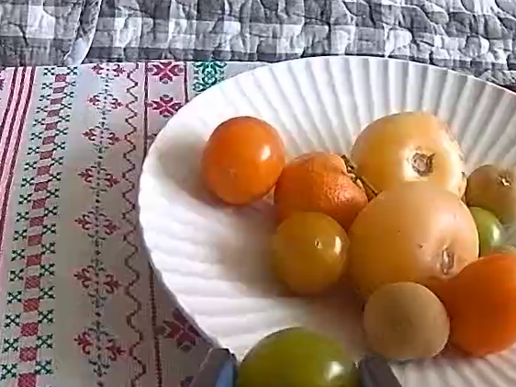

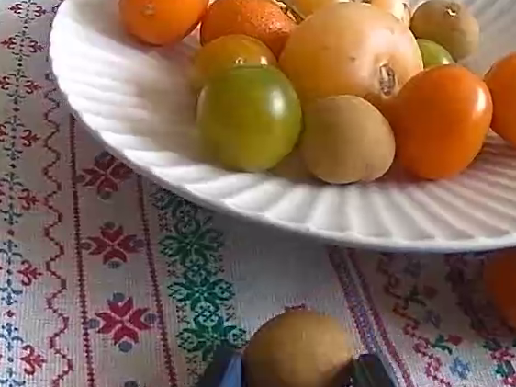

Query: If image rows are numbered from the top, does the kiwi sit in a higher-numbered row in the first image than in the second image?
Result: Yes.
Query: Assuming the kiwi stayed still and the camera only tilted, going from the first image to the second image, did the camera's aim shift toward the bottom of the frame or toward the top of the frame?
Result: Toward the bottom of the frame.
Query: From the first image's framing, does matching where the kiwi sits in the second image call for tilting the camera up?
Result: No.
